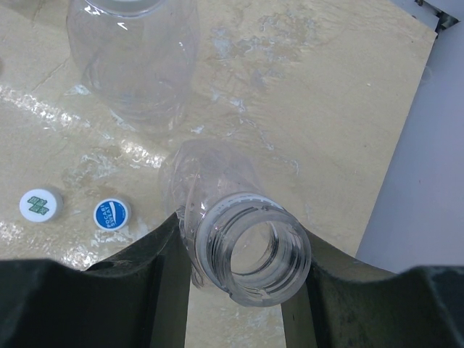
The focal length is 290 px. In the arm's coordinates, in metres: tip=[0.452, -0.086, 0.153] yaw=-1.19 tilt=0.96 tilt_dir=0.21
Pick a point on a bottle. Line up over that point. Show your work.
Bottle: pixel (230, 202)
Where the gripper would land: (235, 212)
Gap right in the picture ≈ -0.014 m
Gap up in the picture ≈ 0.007 m
Picture right, in the arm's axes = (cos(yaw), sin(yaw)) = (cos(-1.19), sin(-1.19)) = (0.372, -0.928)
Picture up, in the arm's axes = (-sin(yaw), cos(yaw)) = (0.928, 0.372)
Move = gap right × picture right + gap up × picture up = -0.014 × (0.372, -0.928) + 0.007 × (0.928, 0.372) = (0.001, 0.016) m
New position = tip + move = (0.452, -0.086) + (0.001, 0.016) = (0.453, -0.070) m
Length of the move = √(0.001² + 0.016²) = 0.016 m
Lined up before the move (within 0.02 m)? 0.016 < 0.02, so yes
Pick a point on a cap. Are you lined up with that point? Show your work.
Cap: pixel (40, 204)
Where the gripper would land: (235, 212)
Gap right in the picture ≈ -0.141 m
Gap up in the picture ≈ 0.000 m
Picture right, in the arm's axes = (cos(yaw), sin(yaw)) = (cos(-1.19), sin(-1.19)) = (0.372, -0.928)
Picture up, in the arm's axes = (-sin(yaw), cos(yaw)) = (0.928, 0.372)
Move = gap right × picture right + gap up × picture up = -0.141 × (0.372, -0.928) + 0.000 × (0.928, 0.372) = (-0.052, 0.131) m
New position = tip + move = (0.452, -0.086) + (-0.052, 0.131) = (0.400, 0.045) m
Length of the move = √((-0.052)² + 0.131²) = 0.141 m
Lined up (within 0.02 m)? 0.141 ≥ 0.02, so no
